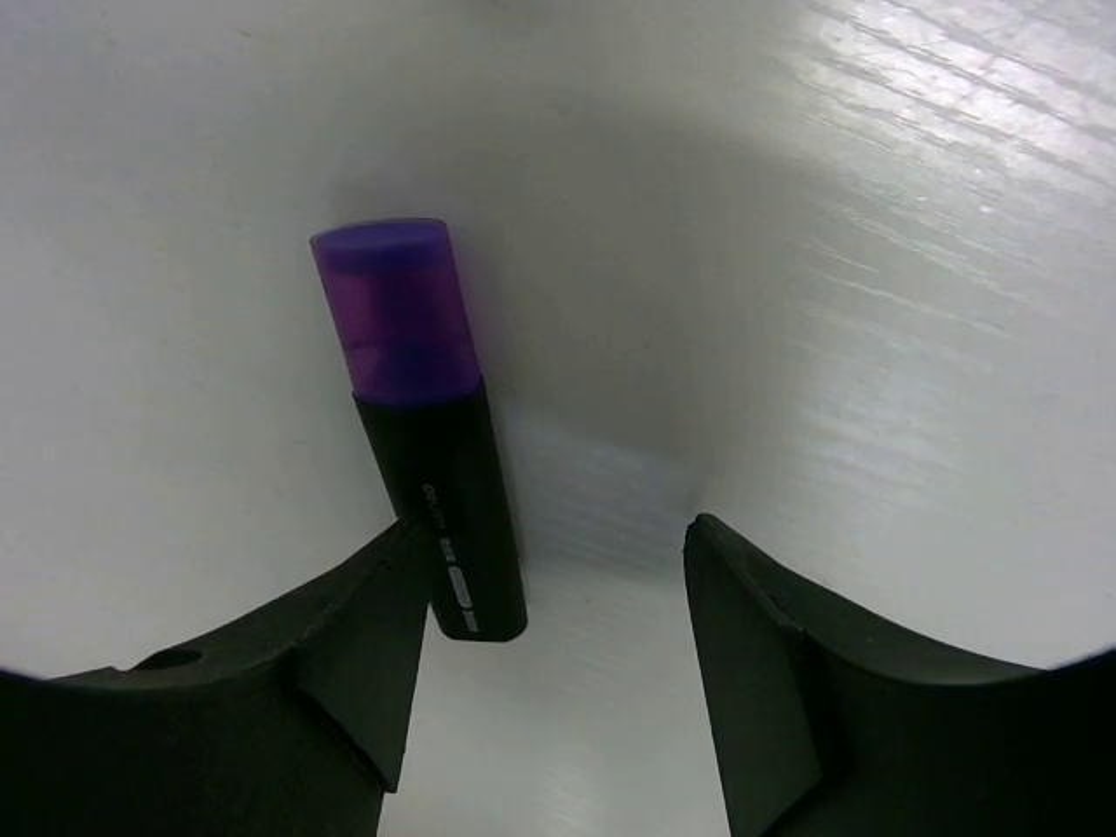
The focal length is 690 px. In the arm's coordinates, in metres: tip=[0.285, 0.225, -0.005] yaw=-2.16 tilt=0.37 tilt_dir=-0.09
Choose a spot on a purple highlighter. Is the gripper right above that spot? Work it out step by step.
Purple highlighter: pixel (389, 274)
Going straight down, the gripper lands at: (566, 498)
Offset right in the picture ≈ -0.029 m
Offset up in the picture ≈ 0.056 m
Picture right, in the arm's axes = (cos(yaw), sin(yaw)) = (cos(-2.16), sin(-2.16)) = (-0.556, -0.831)
Picture up, in the arm's axes = (-sin(yaw), cos(yaw)) = (0.831, -0.556)
Move = offset right × picture right + offset up × picture up = -0.029 × (-0.556, -0.831) + 0.056 × (0.831, -0.556) = (0.063, -0.007) m
Goal = tip + move = (0.285, 0.225) + (0.063, -0.007) = (0.348, 0.218) m
Length of the move = √(0.063² + (-0.007)²) = 0.063 m
Lined up (within 0.02 m)? 0.063 ≥ 0.02, so no
